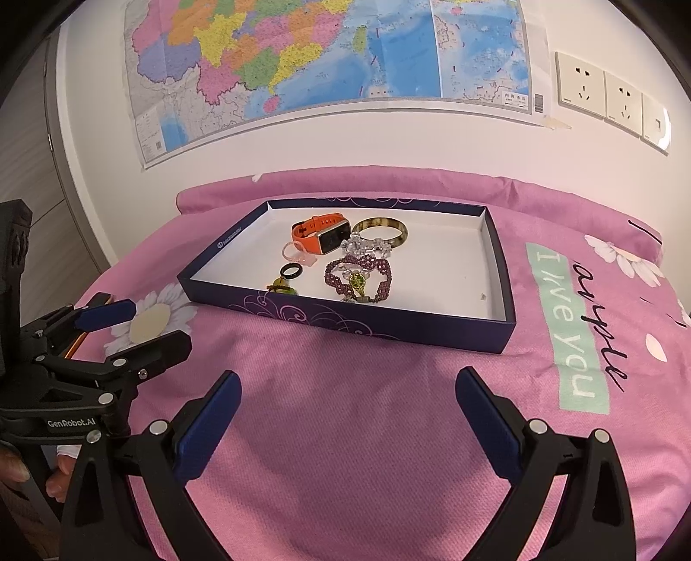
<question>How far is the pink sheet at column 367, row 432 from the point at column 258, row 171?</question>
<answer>That's roughly 48.5cm.</answer>
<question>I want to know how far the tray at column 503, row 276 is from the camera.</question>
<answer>About 17.9cm.</answer>
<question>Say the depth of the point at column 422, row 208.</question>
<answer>That's 28.9cm.</answer>
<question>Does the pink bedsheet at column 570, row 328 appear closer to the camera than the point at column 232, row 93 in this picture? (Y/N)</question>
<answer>Y.</answer>
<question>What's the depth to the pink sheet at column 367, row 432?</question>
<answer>I'd estimate 13.5cm.</answer>
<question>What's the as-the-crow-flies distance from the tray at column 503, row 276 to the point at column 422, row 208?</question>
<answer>About 14.5cm, straight-line.</answer>
